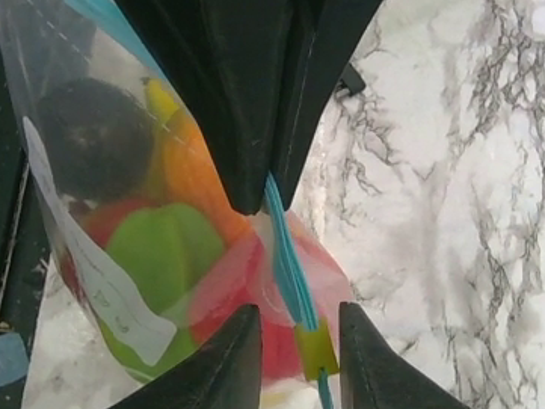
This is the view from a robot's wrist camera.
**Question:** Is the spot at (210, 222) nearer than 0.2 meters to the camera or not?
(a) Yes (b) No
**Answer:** b

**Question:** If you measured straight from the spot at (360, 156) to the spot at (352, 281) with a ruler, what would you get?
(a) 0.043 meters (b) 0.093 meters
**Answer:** b

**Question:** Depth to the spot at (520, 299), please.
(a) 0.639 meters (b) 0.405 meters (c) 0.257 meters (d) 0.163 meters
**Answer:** b

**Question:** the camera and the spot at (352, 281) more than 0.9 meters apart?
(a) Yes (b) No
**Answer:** b

